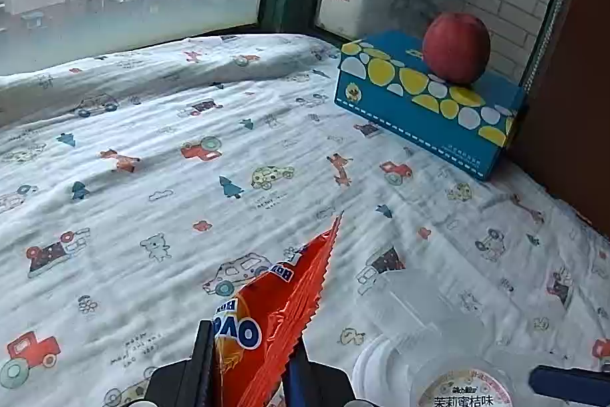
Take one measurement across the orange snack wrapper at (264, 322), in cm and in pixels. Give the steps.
True size ≈ 2.2 cm
Endpoints: (226, 304), (299, 340)
Apparent size = √((299 - 226)² + (340 - 304)²) = 81 px
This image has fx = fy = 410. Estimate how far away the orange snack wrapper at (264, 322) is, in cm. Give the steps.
Depth = focal length × true size / apparent size = 410 × 2.2 / 81 = 11.1 cm
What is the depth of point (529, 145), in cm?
41.5
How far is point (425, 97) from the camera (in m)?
0.413
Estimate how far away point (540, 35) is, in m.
0.435
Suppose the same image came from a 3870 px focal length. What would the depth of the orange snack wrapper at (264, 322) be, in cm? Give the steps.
Depth = focal length × true size / apparent size = 3870 × 2.2 / 81 = 105.1 cm
